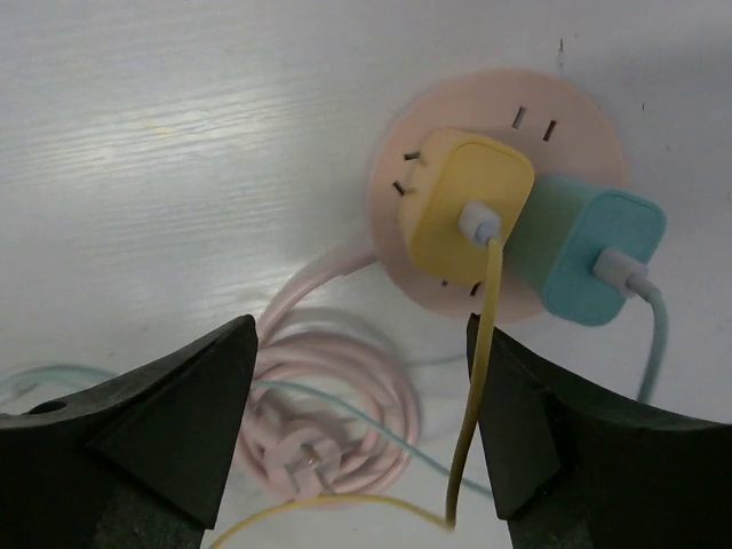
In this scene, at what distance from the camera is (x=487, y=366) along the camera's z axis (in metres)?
0.12

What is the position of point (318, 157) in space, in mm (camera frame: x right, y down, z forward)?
(-24, -49, 190)

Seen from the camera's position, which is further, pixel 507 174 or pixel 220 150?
pixel 220 150

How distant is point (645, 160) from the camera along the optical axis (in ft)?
0.63

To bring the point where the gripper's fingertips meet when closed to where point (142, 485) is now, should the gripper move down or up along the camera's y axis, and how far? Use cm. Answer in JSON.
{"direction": "down", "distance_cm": 2.0}

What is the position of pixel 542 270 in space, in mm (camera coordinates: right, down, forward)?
(52, -1, 139)

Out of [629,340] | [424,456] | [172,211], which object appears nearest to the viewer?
[172,211]

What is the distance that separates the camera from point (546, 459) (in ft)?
0.26

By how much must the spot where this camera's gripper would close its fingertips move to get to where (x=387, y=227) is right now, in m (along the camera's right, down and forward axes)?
(0.010, -0.036, 0.025)

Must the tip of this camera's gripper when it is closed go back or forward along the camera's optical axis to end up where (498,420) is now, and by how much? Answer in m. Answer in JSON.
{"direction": "back", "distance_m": 0.039}

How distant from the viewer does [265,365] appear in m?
0.22

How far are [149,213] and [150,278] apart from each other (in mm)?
31

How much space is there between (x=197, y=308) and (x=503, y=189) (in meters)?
0.15

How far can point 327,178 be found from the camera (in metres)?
0.19

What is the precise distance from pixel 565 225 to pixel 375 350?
11.4 cm

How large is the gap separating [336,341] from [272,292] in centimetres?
3.8

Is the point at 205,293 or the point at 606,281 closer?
the point at 606,281

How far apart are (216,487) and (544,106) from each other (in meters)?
0.18

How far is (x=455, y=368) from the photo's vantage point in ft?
0.73

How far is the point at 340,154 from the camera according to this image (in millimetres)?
190

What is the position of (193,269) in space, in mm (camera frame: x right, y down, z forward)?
(-83, -1, 206)

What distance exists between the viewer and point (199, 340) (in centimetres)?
12.1

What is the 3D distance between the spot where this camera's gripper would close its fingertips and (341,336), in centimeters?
6.9

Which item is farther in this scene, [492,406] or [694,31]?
[694,31]

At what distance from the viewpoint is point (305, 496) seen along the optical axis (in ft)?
0.73

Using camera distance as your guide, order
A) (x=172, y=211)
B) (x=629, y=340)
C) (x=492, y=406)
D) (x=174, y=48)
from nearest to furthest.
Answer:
(x=492, y=406) < (x=174, y=48) < (x=172, y=211) < (x=629, y=340)
